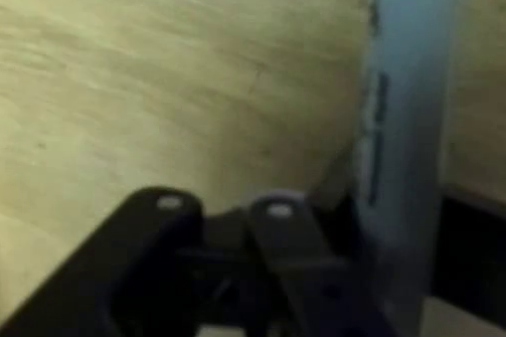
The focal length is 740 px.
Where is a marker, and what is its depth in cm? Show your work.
Position in the image: (417, 20)
Edge pixels: (363, 82), (447, 90)
Span in pixels = sqrt((447 - 363)^2 + (90 - 82)^2) = 84 px
Real span: about 1.5 cm
Distance from the camera = focal length * real span / span in pixels = 740 * 1.5 / 84 = 13.2 cm
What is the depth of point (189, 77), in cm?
32.7
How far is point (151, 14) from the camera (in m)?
0.320
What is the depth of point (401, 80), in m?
0.131
